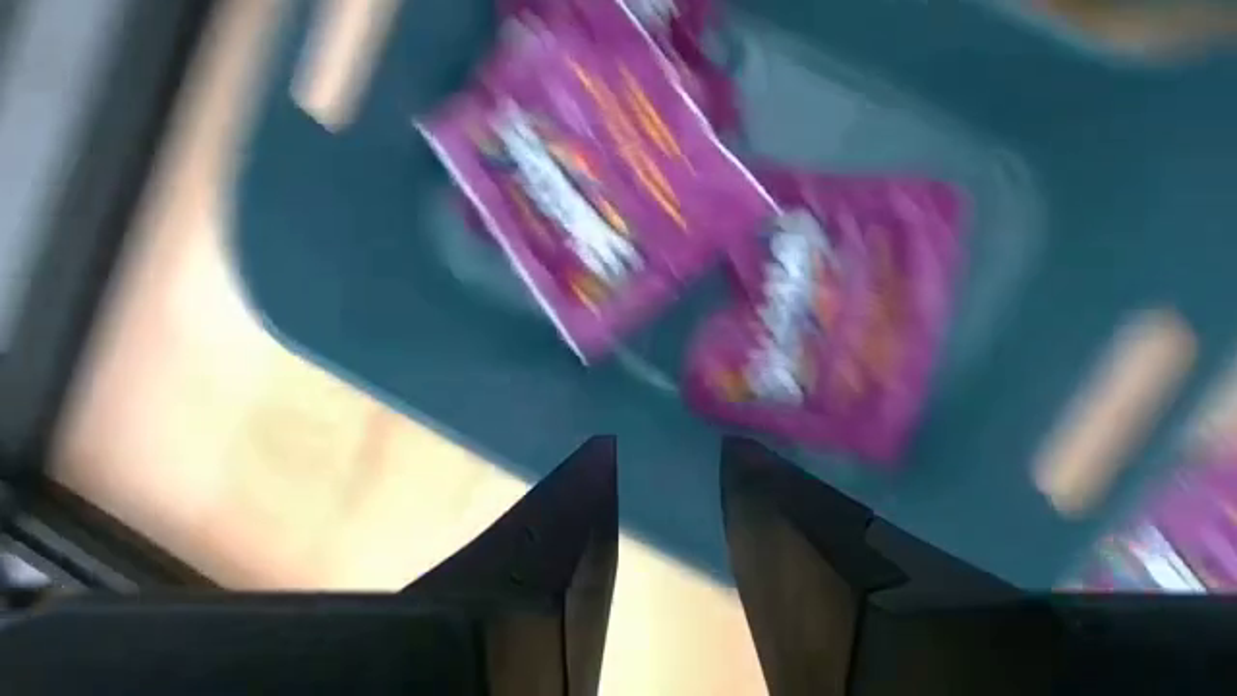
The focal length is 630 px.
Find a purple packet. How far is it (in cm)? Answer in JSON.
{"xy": [814, 356], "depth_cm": 19.3}
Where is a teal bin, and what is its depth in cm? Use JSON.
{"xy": [1079, 138], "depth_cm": 15.8}
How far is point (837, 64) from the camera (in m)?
0.18
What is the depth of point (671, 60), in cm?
17.8
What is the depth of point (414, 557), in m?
0.24
